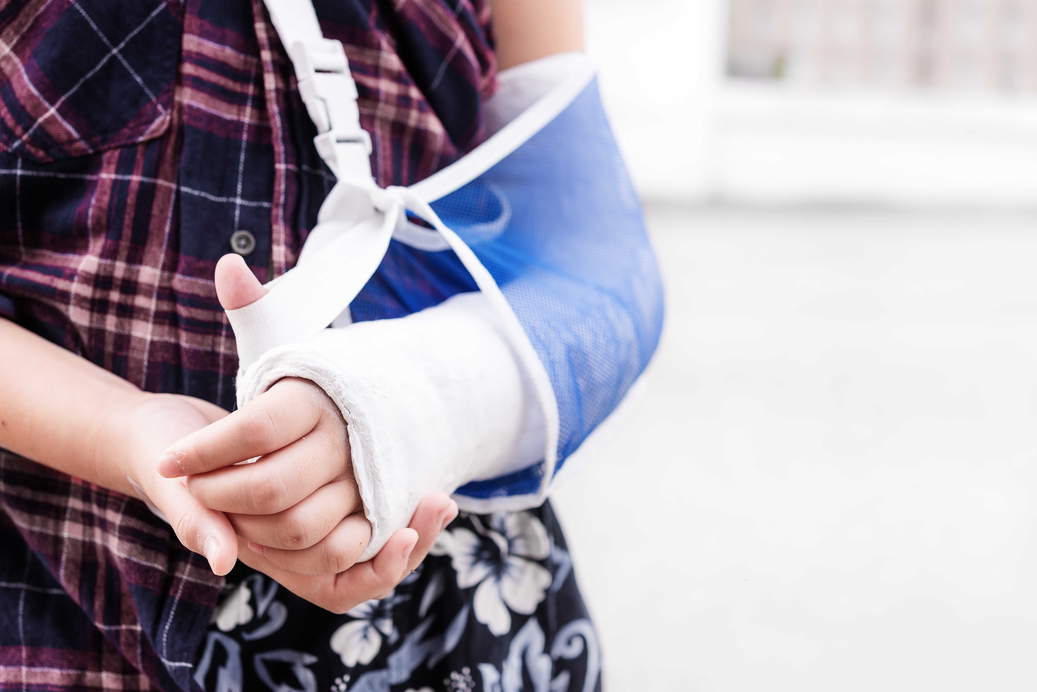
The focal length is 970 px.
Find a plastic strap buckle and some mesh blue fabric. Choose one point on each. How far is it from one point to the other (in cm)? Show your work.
Plastic strap buckle: at (333, 107), depth ≈ 45.1 cm
Mesh blue fabric: at (556, 268), depth ≈ 48.4 cm
Difference across the image ≈ 12.7 cm
Depth difference = 48.4 - 45.1 = 3.3 cm
Straight-line distance = sqrt(difference across the image^2 + depth difference^2) = sqrt(12.7^2 + 3.3^2) = 13.1 cm
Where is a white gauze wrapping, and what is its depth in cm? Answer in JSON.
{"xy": [418, 403], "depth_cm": 39.2}
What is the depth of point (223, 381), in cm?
44.8
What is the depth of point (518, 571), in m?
0.508
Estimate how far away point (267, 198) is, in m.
0.461
